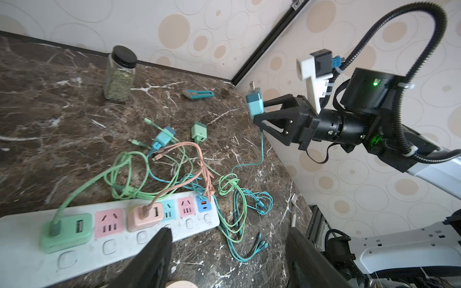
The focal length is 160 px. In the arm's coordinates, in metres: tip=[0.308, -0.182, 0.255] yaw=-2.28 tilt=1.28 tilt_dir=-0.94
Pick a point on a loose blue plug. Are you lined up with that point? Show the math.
Loose blue plug: at (163, 138)
Where the gripper would land if it went straight down: (125, 276)
Offset right in the image ~ -0.019 m (measured in the arm's xy plane; from this camera angle, the point appears right of the landing spot)
Offset up in the image ~ 0.221 m
Image right, in the arm's axes = (cos(yaw), sin(yaw)) = (cos(-2.28), sin(-2.28)) = (-0.651, -0.759)
Image up, in the arm's axes = (-sin(yaw), cos(yaw)) = (0.759, -0.651)
Move = offset right * image right + offset up * image up = -0.019 * (-0.651, -0.759) + 0.221 * (0.759, -0.651) = (0.180, -0.129) m
New position = tip + move = (0.308, -0.182) + (0.180, -0.129) = (0.488, -0.311) m
Length of the move = sqrt(0.180**2 + (-0.129)**2) = 0.221 m
Lined up (within 0.02 m)? 0.221 >= 0.02, so no
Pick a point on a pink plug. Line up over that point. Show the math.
Pink plug: at (144, 215)
Where the gripper would land if it went straight down: (125, 276)
Offset right in the image ~ -0.018 m (measured in the arm's xy plane; from this camera angle, the point appears right of the landing spot)
Offset up in the image ~ 0.052 m
Image right, in the arm's axes = (cos(yaw), sin(yaw)) = (cos(-2.28), sin(-2.28)) = (-0.651, -0.759)
Image up, in the arm's axes = (-sin(yaw), cos(yaw)) = (0.759, -0.651)
Move = offset right * image right + offset up * image up = -0.018 * (-0.651, -0.759) + 0.052 * (0.759, -0.651) = (0.051, -0.020) m
New position = tip + move = (0.308, -0.182) + (0.051, -0.020) = (0.359, -0.202) m
Length of the move = sqrt(0.051**2 + (-0.020)**2) = 0.055 m
Lined up before moving (within 0.02 m)? 0.055 >= 0.02, so no
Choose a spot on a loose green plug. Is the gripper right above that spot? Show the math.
Loose green plug: at (198, 131)
Where the gripper would land if it went straight down: (125, 276)
Offset right in the image ~ 0.067 m
Offset up in the image ~ 0.306 m
Image right, in the arm's axes = (cos(yaw), sin(yaw)) = (cos(-2.28), sin(-2.28)) = (-0.651, -0.759)
Image up, in the arm's axes = (-sin(yaw), cos(yaw)) = (0.759, -0.651)
Move = offset right * image right + offset up * image up = 0.067 * (-0.651, -0.759) + 0.306 * (0.759, -0.651) = (0.189, -0.250) m
New position = tip + move = (0.308, -0.182) + (0.189, -0.250) = (0.497, -0.432) m
Length of the move = sqrt(0.189**2 + (-0.250)**2) = 0.313 m
Lined up (within 0.02 m)? 0.313 >= 0.02, so no
